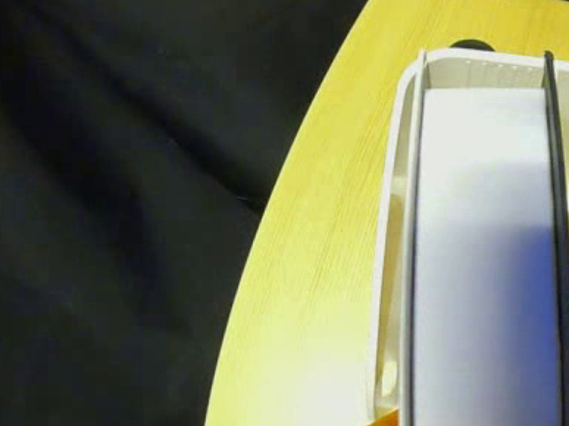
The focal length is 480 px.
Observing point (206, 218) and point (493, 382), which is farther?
point (206, 218)

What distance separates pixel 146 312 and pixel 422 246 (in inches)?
26.63

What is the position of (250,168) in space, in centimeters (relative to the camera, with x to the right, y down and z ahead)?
(-5.6, -7.7, 74.3)

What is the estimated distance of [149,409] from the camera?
0.80 meters

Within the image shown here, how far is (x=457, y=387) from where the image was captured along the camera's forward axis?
0.301 feet

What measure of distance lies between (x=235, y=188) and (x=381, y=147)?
0.36 meters

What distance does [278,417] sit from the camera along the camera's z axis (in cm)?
41.1

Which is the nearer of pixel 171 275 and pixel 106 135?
pixel 106 135

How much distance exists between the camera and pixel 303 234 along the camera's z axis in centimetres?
46.2

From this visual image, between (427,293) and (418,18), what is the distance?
49.3cm

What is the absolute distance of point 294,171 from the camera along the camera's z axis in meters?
0.49

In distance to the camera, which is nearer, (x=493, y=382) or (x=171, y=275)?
(x=493, y=382)

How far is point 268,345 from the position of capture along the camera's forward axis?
43.7 cm

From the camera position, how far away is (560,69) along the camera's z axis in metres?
0.22

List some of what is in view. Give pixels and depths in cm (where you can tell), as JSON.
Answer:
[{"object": "yellow counter", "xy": [305, 268], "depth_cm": 45.0}, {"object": "thick book", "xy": [487, 341]}]

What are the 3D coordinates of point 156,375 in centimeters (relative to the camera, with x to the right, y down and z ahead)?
(-25.4, 30.9, 78.2)

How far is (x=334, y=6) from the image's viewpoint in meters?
0.56

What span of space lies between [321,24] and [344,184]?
275mm
